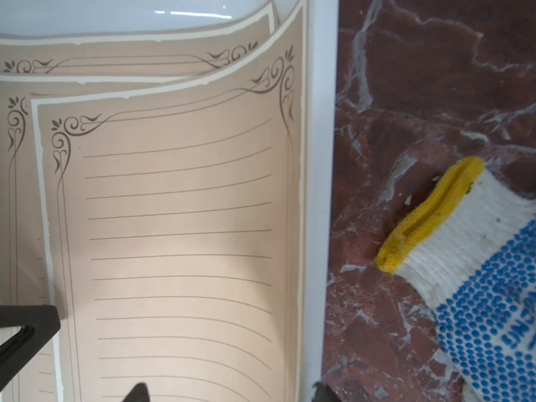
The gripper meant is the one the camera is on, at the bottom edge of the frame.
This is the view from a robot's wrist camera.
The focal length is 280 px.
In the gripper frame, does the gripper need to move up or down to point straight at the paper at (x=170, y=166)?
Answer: Up
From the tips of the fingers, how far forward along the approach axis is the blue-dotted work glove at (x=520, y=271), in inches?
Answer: Approx. 2.6 inches
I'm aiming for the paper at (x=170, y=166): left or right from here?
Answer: Left
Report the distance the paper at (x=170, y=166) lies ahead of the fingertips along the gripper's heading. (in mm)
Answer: Approx. 103 millimeters
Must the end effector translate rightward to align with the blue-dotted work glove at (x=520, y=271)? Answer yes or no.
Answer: Yes
